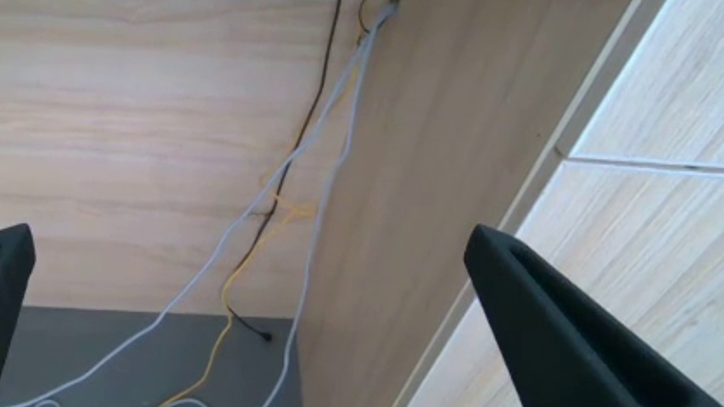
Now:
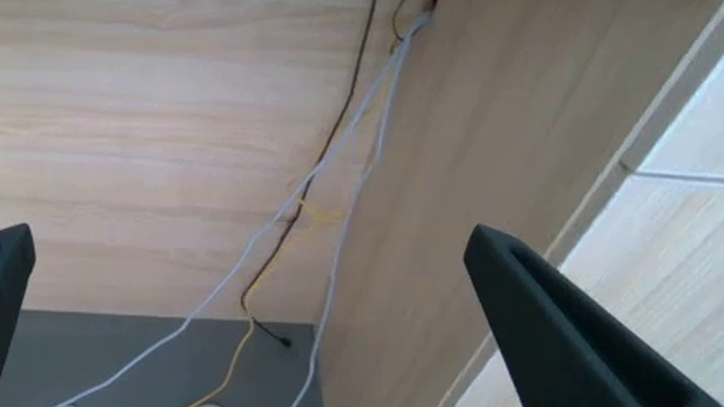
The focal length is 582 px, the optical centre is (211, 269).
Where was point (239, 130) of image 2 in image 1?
[212, 124]
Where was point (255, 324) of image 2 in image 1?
[234, 319]
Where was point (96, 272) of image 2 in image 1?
[76, 267]
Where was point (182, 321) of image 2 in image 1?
[157, 315]
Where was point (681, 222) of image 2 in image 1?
[618, 207]
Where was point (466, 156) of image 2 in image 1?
[425, 146]
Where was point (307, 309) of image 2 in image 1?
[284, 303]
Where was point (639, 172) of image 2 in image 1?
[572, 157]
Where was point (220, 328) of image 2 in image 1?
[198, 322]
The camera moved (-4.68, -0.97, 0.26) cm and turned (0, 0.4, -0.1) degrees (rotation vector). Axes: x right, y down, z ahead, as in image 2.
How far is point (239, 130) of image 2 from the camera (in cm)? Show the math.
Match in image 1: (212, 124)
Lens distortion: small
Without the rotation = (212, 124) rotated by (0, -0.4, 0.1) degrees = (208, 124)
Shift in x = 208 - 239 = -31 px
Pixels from centre = 208 - 211 = -3 px
Depth = (focal length * move right - pixels from centre * move ahead) / shift = (582 * (-4.68) - (-3) * 0.26) / (-31) = (-2723.76 - (-0.78)) / (-31) = -2722.98 / (-31) = 87.8 cm
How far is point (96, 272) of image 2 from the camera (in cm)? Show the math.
Match in image 1: (76, 267)
Lens distortion: small
Without the rotation = (76, 267) rotated by (0, -0.4, 0.1) degrees = (72, 267)
Shift in x = 72 - 96 = -24 px
Pixels from centre = 72 - 211 = -139 px
Depth = (focal length * move right - pixels from centre * move ahead) / shift = (582 * (-4.68) - (-139) * 0.26) / (-24) = (-2723.76 - (-36.14)) / (-24) = -2687.62 / (-24) = 112.0 cm
